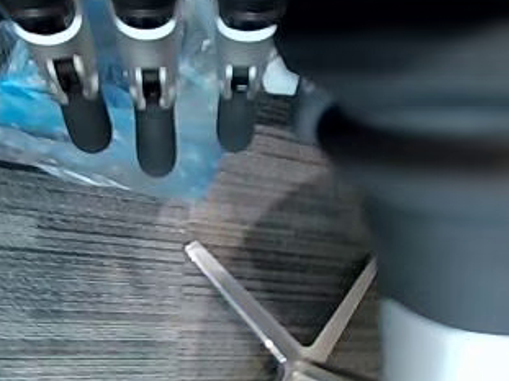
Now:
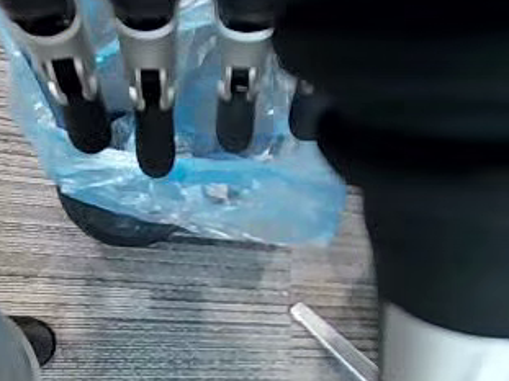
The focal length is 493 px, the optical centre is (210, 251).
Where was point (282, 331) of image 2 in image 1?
[175, 268]
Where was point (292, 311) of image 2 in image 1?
[186, 249]
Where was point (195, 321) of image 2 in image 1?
[84, 253]
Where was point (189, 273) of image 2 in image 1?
[80, 203]
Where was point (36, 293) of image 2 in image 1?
out of view
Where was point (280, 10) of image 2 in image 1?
on the gripper
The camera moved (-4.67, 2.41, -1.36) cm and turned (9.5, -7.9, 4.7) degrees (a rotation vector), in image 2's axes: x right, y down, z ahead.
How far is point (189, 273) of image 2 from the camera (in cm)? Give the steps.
In image 1: (80, 203)
Lens distortion: small
With the camera's turn undone = (80, 203) rotated by (-9.5, 7.9, -4.7) degrees = (151, 293)
Parallax in x = 151 - 189 = -38 px
Pixels from centre = 151 - 210 = -59 px
Depth = (focal length · move right - pixels from centre · move ahead) / parallax = (493 · (-4.67) - (-59) · (-1.36)) / (-38) = (-2302.31 - 80.24) / (-38) = -2382.55 / (-38) = 62.7 cm
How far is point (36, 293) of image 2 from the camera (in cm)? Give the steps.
In image 1: out of view, so can't triangulate
Depth ≈ 55.8 cm
